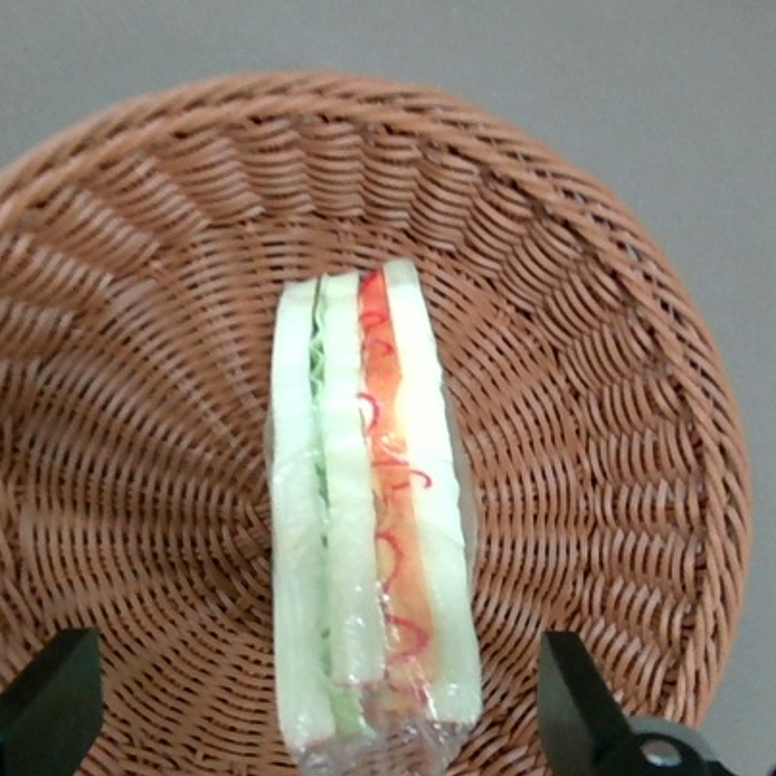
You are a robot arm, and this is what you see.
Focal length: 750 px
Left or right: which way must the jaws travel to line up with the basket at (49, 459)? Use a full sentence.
Measured against the claw, the basket at (49, 459) lies left.
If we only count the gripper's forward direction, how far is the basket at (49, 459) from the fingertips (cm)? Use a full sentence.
The remaining forward travel before the fingers are even with the basket at (49, 459) is 11.3 cm.
